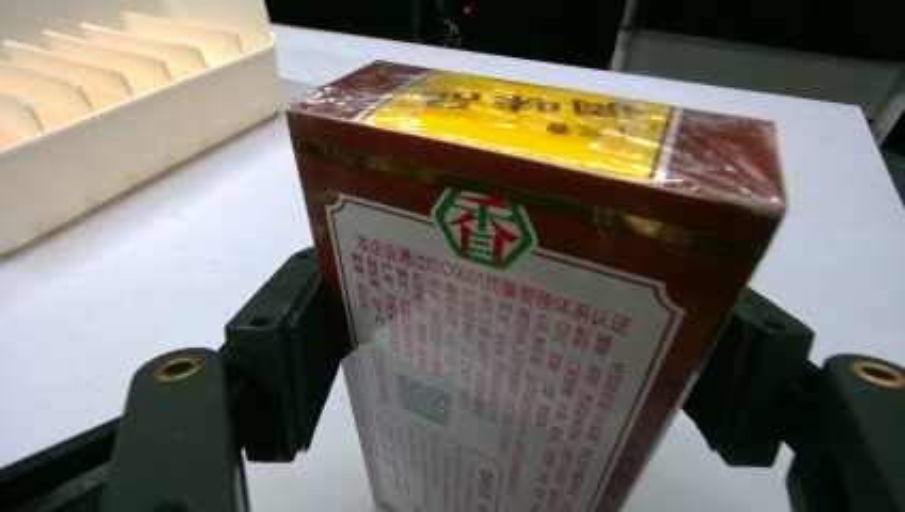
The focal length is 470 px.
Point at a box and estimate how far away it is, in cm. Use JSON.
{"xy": [545, 218], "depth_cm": 4.8}
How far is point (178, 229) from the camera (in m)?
0.246
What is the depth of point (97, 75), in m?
0.259
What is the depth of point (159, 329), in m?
0.194
